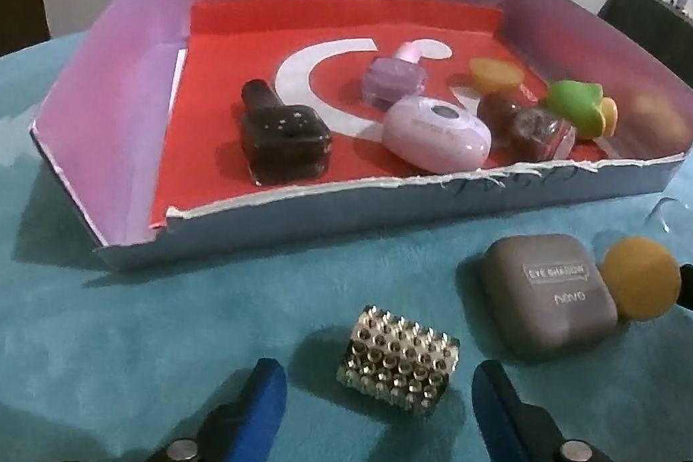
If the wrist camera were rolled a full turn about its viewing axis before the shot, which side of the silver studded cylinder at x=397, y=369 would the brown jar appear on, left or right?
right
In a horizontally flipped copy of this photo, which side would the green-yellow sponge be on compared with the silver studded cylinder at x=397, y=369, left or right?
left
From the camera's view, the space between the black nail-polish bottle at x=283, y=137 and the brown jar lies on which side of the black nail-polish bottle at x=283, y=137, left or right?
right
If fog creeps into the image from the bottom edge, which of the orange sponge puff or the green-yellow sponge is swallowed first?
the orange sponge puff
